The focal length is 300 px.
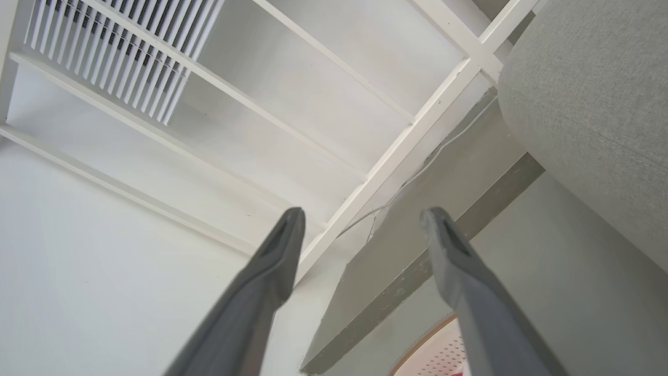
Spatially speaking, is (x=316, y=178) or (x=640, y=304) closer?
(x=640, y=304)

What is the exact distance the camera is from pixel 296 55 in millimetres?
897

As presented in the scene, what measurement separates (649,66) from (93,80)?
3.206 feet

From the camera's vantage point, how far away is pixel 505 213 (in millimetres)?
660

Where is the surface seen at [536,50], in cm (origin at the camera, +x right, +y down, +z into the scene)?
(23.7, -16.2, 33.1)

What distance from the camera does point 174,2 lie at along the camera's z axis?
0.634 meters

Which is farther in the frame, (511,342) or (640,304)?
(640,304)

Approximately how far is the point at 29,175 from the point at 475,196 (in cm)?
109.2

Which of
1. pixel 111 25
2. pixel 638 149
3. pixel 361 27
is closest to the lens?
pixel 638 149

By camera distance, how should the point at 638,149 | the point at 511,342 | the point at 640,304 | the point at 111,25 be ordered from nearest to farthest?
the point at 511,342 < the point at 638,149 < the point at 640,304 < the point at 111,25

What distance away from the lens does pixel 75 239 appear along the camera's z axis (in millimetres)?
780

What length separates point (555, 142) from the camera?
0.295 m

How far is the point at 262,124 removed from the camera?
977 mm

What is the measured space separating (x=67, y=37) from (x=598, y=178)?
3.229ft

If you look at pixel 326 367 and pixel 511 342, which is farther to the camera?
pixel 326 367

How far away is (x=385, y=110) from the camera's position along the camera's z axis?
37.91 inches

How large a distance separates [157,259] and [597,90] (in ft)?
3.216

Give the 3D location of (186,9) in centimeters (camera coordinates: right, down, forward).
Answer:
(-31.0, -37.6, 64.6)

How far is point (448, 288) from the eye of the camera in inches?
3.24

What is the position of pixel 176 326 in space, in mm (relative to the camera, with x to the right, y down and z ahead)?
(-431, 382, 843)

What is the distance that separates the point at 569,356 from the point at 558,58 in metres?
0.426

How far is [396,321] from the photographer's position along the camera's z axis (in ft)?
2.625

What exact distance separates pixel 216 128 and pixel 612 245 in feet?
3.340
